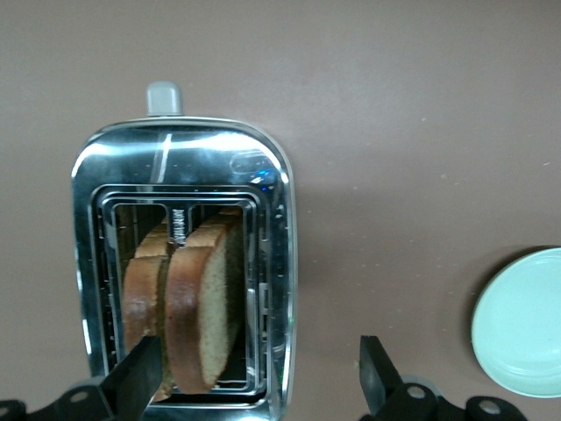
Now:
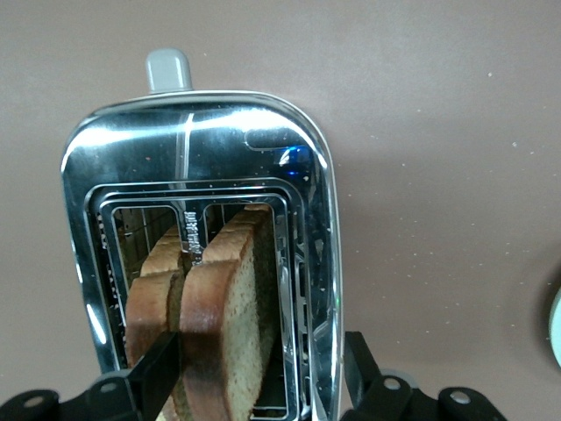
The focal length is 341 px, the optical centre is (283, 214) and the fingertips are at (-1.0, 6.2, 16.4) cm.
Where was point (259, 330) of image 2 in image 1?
[227, 313]
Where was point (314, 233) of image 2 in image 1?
[275, 230]
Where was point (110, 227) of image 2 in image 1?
[110, 220]
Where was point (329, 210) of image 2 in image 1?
[287, 213]
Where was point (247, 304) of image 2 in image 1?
[218, 286]
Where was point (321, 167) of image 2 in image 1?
[283, 181]
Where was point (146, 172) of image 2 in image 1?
[145, 176]
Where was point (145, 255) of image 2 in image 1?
[132, 248]
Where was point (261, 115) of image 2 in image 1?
[240, 138]
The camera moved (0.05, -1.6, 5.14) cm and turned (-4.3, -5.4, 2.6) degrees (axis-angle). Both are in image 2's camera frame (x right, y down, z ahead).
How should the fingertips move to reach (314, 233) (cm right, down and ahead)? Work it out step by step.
In image 1: (275, 230)
Lens distortion: small
Without the rotation = (275, 230) rotated by (4.3, 5.4, -2.6) degrees = (307, 204)
Disparity in y = 204 − 233 = -29 px
Pixels from centre = 204 − 214 = -10 px
Depth = (focal length × move down − pixels from centre × move ahead) ÷ disparity = (341 × (-1.6) − (-10) × 5.14) ÷ (-29) = (-545.6 − (-51.4)) ÷ (-29) = -494.2 ÷ (-29) = 17.0 cm
Right of the camera = (x − centre x) × depth ÷ focal length = (314 − 283) × 17.0 ÷ 341 = 1.5 cm
Down from the camera = (y − centre y) × depth ÷ focal length = (233 − 214) × 17.0 ÷ 341 = 0.9 cm
Offset = (right, down, depth) − fingertips = (1.5, 0.9, 17.0) − (-1.0, 6.2, 16.4) = (2.5, -5.3, 0.6) cm
Would closing now pinch that exact spot? no
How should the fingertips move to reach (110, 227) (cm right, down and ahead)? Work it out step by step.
In image 1: (110, 220)
Lens distortion: small
Without the rotation = (110, 220) rotated by (4.3, 5.4, -2.6) degrees = (148, 201)
Disparity in x = 148 − 110 = 38 px
Pixels from centre = 148 − 283 = -135 px
Depth = (focal length × move right − pixels from centre × move ahead) ÷ disparity = (341 × 0.05 − (-135) × 5.14) ÷ 38 = (17.05 − (-693.9)) ÷ 38 = 710.95 ÷ 38 = 18.7 cm
Right of the camera = (x − centre x) × depth ÷ focal length = (110 − 283) × 18.7 ÷ 341 = -9.5 cm
Down from the camera = (y − centre y) × depth ÷ focal length = (227 − 214) × 18.7 ÷ 341 = 0.7 cm
Offset = (right, down, depth) − fingertips = (-9.5, 0.7, 18.7) − (-1.0, 6.2, 16.4) = (-8.5, -5.5, 2.3) cm
Would closing now pinch that exact spot? no
